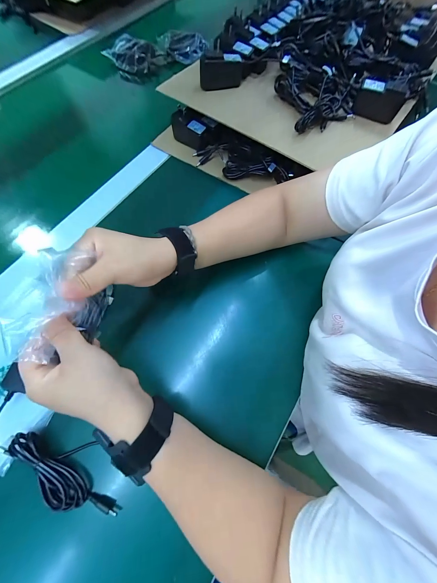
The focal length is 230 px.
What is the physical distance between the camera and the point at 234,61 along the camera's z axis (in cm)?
39.1

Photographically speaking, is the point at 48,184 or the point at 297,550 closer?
the point at 297,550

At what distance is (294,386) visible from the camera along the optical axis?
0.304 meters

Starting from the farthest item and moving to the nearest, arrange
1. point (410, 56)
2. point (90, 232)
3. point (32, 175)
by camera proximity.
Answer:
point (32, 175), point (410, 56), point (90, 232)

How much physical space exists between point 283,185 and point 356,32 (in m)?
0.341

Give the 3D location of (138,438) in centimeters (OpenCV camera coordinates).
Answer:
(-6.5, 11.9, 18.7)

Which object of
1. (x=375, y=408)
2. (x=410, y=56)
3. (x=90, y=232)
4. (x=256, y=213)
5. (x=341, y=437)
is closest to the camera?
(x=375, y=408)

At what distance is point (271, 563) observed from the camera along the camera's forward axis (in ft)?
0.603

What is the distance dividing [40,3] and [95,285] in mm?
1003

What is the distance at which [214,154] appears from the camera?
0.441 metres

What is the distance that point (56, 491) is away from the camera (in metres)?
0.243

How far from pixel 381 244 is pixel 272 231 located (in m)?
0.135

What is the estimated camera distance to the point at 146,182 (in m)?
0.425

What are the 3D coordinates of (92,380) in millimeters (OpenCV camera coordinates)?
(-103, 73, 190)

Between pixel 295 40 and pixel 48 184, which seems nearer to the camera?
pixel 295 40

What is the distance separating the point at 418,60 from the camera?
1.295ft

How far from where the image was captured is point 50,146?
2.690 ft

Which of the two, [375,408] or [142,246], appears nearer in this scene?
[375,408]

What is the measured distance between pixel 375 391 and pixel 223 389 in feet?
0.623

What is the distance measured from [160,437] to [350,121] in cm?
53.6

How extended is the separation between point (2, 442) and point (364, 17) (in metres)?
0.793

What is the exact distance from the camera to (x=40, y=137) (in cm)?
77.9

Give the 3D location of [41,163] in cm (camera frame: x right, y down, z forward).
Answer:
(-62.0, -44.9, 81.1)
